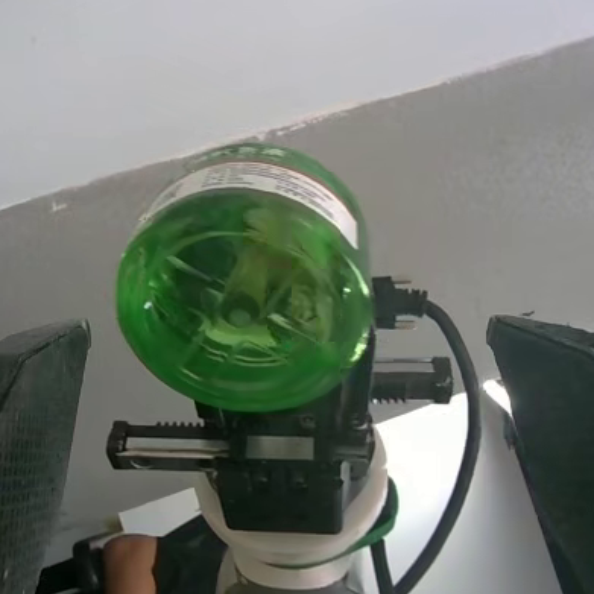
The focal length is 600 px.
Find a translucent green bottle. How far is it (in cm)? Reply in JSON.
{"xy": [245, 293], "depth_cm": 12.2}
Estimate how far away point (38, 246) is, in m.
0.67
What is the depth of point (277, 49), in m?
0.46
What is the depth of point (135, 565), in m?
1.02
